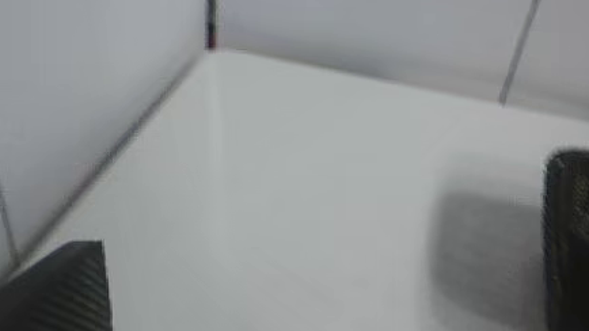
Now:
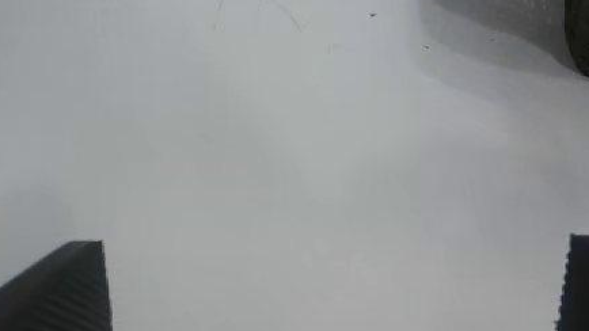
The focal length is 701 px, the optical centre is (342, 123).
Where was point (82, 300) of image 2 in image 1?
on the gripper
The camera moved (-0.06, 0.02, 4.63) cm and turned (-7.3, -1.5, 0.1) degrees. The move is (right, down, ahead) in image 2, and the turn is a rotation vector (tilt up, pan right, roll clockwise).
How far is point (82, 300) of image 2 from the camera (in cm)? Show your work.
Same point in image 1: it moves with the camera, so can't triangulate
Depth by eye ≈ 11.0 cm
